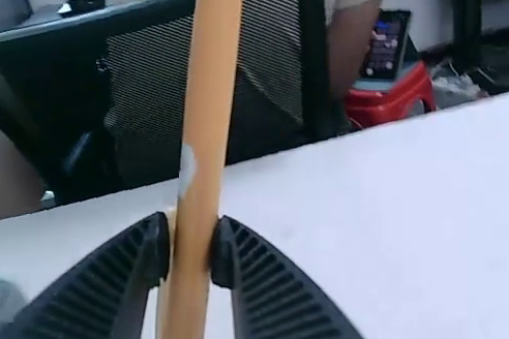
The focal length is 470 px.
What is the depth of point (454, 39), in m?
2.020
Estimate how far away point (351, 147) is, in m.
0.488
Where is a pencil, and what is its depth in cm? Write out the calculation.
Position in the image: (201, 136)
Edge pixels: (182, 153), (224, 158)
Apparent size = sqrt((224 - 182)^2 + (158 - 153)^2) = 42 px
True size ≈ 1.2 cm
Depth = focal length * true size / apparent size = 470 * 1.2 / 42 = 13.4 cm
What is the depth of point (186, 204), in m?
0.134
